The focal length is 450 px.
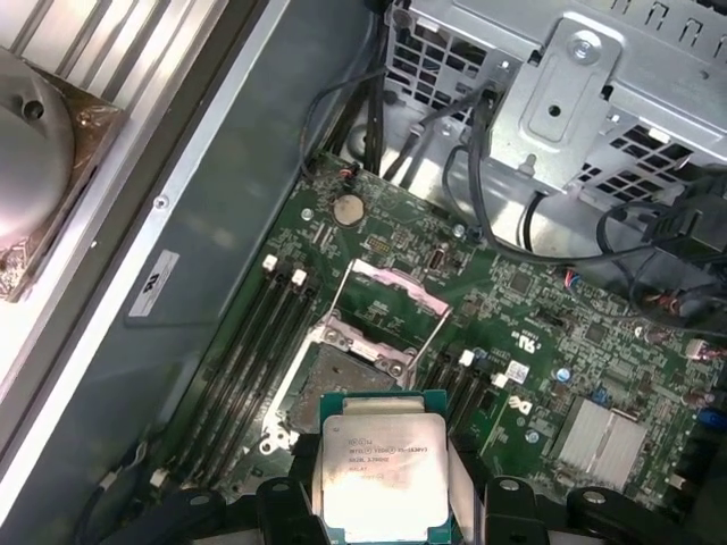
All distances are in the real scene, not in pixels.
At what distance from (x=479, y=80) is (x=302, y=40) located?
107mm

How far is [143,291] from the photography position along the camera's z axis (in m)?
0.180

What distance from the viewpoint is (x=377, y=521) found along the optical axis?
0.498 ft

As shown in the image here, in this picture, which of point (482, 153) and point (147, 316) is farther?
point (482, 153)

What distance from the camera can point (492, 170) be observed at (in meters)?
0.317

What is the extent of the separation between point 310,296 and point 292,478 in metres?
0.176

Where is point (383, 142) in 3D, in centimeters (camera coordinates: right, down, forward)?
(1.6, -9.6, 32.1)

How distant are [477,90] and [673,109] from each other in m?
0.100

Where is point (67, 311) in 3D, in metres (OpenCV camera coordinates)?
(-0.095, 0.011, 0.145)

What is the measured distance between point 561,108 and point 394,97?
131 mm

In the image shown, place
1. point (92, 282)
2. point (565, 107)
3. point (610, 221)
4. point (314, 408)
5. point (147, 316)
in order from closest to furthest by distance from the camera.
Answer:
point (92, 282), point (147, 316), point (565, 107), point (314, 408), point (610, 221)

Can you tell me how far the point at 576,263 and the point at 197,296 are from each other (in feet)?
0.751

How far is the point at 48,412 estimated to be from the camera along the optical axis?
143 millimetres

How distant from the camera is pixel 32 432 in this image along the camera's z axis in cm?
14.2

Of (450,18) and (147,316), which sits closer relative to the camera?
(147,316)

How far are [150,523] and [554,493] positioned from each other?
10.43 inches

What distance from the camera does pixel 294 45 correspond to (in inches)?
7.94

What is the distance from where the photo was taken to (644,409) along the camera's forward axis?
0.945ft

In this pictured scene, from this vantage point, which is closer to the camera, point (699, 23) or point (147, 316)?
point (147, 316)

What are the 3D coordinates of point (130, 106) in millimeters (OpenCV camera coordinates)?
(-171, -127, 332)

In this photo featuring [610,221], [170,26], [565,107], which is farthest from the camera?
[170,26]

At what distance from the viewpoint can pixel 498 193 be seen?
316 mm

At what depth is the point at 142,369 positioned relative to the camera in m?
0.217
